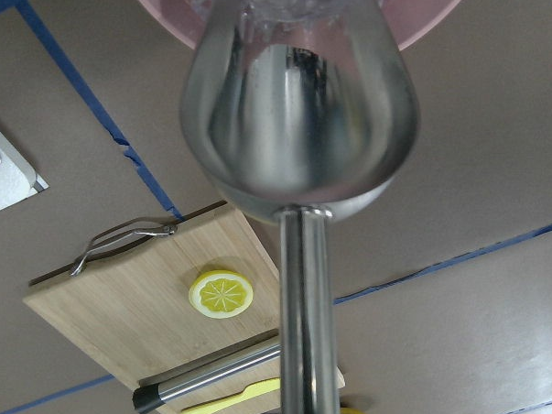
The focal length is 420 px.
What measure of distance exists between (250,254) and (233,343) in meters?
0.137

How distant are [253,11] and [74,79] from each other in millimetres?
238

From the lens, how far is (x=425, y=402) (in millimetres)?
645

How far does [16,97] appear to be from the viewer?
0.320 m

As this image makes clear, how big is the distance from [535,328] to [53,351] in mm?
607

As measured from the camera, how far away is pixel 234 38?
13.0 centimetres

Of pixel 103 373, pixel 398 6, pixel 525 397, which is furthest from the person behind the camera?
pixel 525 397

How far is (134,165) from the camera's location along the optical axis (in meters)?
0.364

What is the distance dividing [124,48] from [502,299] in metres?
0.491

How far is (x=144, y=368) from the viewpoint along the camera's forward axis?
501 mm

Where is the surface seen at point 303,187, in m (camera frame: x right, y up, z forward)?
(0.008, 0.005, 0.118)

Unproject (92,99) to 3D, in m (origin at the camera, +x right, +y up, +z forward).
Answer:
(-0.142, 0.083, 0.327)

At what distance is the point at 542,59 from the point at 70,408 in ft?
2.198

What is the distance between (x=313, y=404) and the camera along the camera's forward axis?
10.2 centimetres

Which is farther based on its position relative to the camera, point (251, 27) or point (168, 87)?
point (168, 87)

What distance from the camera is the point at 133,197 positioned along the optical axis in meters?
0.382

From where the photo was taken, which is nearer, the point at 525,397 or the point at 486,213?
the point at 486,213

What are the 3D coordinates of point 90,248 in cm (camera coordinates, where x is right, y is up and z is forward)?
(-18.0, -4.0, 40.7)

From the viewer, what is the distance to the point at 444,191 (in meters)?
0.411

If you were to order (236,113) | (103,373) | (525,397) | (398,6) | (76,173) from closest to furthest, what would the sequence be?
(236,113), (398,6), (76,173), (103,373), (525,397)

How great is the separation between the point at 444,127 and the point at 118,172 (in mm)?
286

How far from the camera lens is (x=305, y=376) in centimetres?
10.5

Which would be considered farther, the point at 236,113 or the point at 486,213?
the point at 486,213
